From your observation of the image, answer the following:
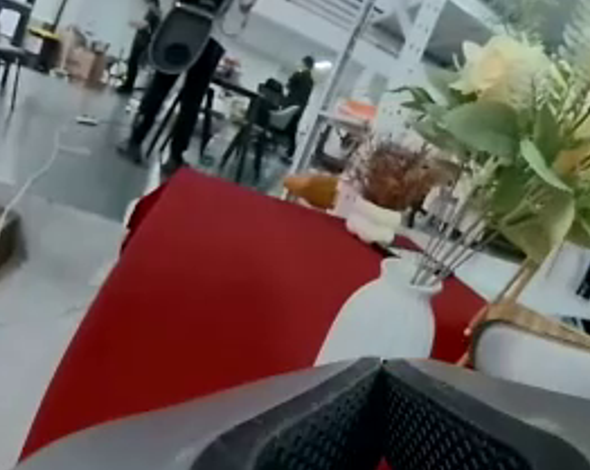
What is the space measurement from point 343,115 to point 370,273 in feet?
2.461

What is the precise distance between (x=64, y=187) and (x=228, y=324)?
161.4cm

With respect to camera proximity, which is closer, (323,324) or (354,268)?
(323,324)

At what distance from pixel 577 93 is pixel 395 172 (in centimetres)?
54.9

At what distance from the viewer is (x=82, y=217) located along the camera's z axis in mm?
1363

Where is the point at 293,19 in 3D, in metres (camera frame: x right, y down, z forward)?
(-0.153, -3.794, 5.359)

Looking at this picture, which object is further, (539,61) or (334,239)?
(334,239)

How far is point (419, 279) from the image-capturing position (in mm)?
182

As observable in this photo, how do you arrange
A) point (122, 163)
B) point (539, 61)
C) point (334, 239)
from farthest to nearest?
point (122, 163)
point (334, 239)
point (539, 61)

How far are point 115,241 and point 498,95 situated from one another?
60.16 inches

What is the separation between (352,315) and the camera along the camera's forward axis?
182mm

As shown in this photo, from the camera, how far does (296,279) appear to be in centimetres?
42.7

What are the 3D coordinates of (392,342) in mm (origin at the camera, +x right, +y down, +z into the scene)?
(49, 57, 169)

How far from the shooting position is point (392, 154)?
0.640 meters

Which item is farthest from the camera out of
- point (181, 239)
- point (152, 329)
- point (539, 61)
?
point (181, 239)

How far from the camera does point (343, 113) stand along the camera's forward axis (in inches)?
44.09

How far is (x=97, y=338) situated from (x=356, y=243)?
49.9 cm

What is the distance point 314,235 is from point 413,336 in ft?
1.478

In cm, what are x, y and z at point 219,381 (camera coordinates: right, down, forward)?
(-5.4, 10.1, 23.4)

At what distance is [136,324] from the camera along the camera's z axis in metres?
0.257

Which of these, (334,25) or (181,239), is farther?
(334,25)

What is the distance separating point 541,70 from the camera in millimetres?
113

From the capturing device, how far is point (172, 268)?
1.148ft
